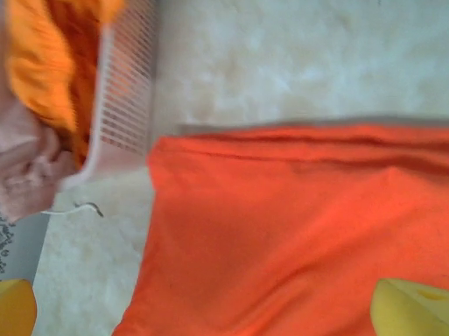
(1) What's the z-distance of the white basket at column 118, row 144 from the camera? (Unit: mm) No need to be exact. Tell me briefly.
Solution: Looks like 424 millimetres.
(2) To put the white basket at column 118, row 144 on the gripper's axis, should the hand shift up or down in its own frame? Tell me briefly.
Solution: It's down.
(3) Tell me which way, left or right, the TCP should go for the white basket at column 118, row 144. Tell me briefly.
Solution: Left, I think.
